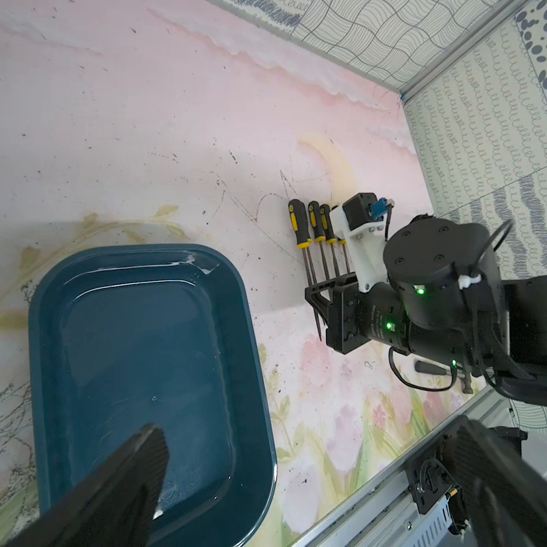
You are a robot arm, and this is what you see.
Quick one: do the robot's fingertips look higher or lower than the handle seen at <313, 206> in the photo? In the photo, the robot's fingertips appear lower than the handle seen at <313, 206>.
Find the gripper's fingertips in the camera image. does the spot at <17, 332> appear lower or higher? The spot at <17, 332> is higher in the camera image.
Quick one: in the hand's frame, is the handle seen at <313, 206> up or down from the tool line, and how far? It's 5.1 cm down in the gripper's frame.
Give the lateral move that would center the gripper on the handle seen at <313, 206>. 0.3 cm right, more or less.
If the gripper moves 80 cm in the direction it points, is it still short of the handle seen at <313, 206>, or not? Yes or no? No.
